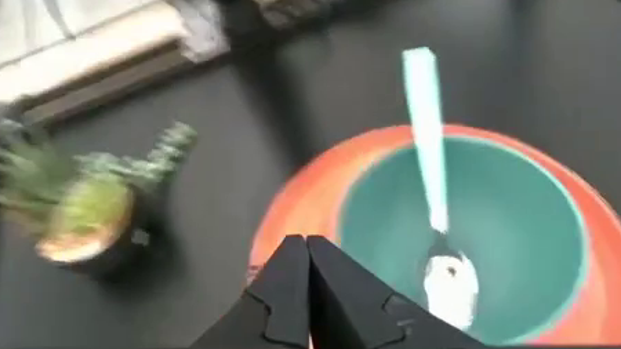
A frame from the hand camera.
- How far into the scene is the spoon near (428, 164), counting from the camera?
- 33 centimeters
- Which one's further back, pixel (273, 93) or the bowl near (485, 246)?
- pixel (273, 93)
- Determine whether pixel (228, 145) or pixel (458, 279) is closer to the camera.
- pixel (458, 279)
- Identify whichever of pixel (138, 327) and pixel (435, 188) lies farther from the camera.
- pixel (138, 327)
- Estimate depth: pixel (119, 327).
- 38 centimeters
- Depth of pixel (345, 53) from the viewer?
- 52 centimeters
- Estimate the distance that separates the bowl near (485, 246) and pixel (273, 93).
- 28 centimeters
